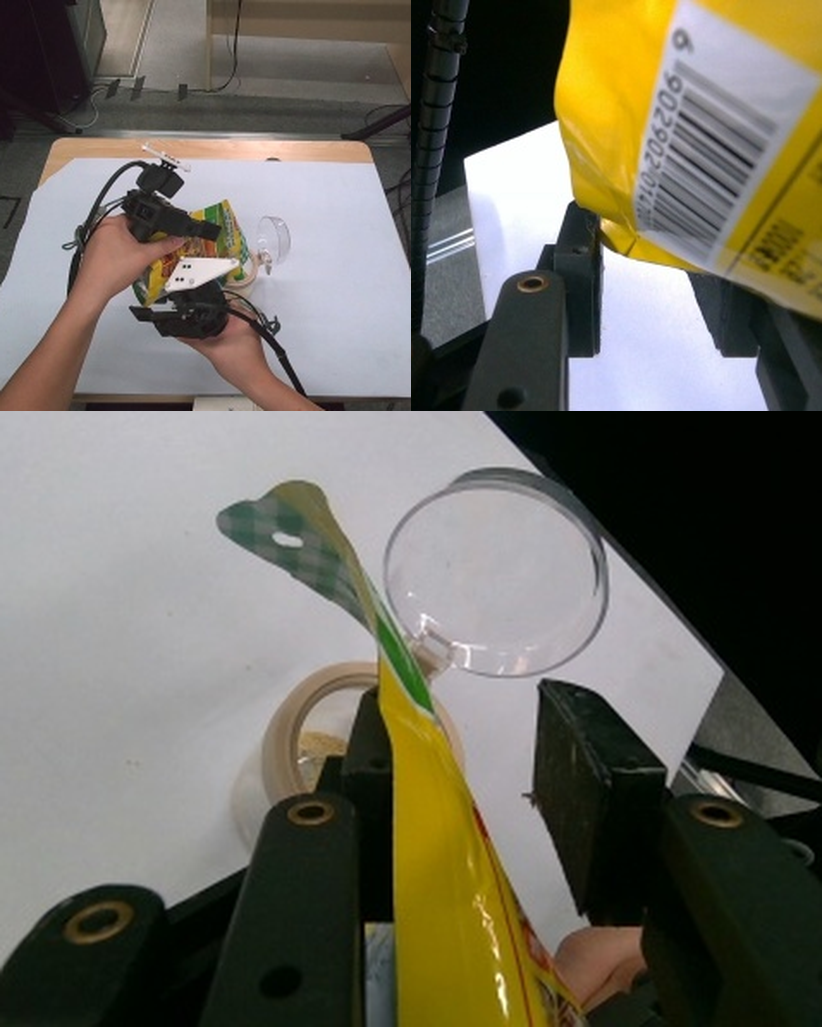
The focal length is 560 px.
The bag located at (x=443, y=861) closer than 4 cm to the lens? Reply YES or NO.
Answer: NO.
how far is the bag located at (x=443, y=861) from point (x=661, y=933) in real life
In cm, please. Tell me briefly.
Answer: Close to 3.1 cm.
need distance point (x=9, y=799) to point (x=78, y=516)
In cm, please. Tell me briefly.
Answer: The distance is about 14.8 cm.
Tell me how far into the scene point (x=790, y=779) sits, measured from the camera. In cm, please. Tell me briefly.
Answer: Depth: 121.0 cm.
